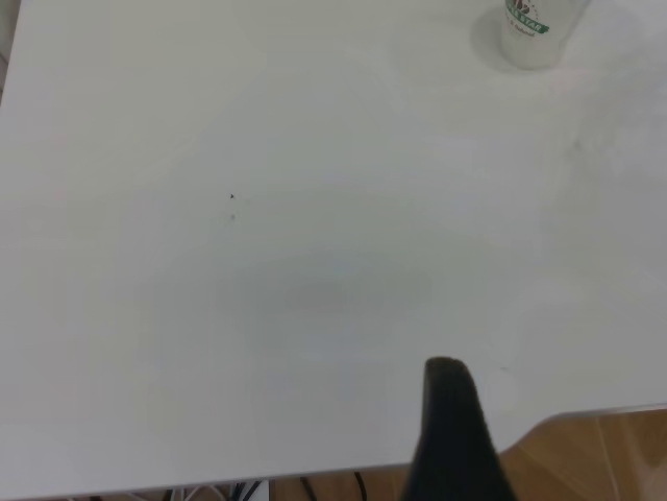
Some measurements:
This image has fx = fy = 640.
The depth at the point at (518,418) is 46.5cm.
The camera sees the point at (3,272) at a depth of 53.1cm.
The depth of the point at (370,260) is 52.3cm.
The range from the camera to the point at (399,174) is 55.7cm.
The point at (399,174) lies at a distance from the point at (370,260) of about 8.6cm.
In this image, the depth of the point at (317,193) is roughly 55.2cm.
The estimated depth of the point at (570,263) from the camera is 51.5cm.
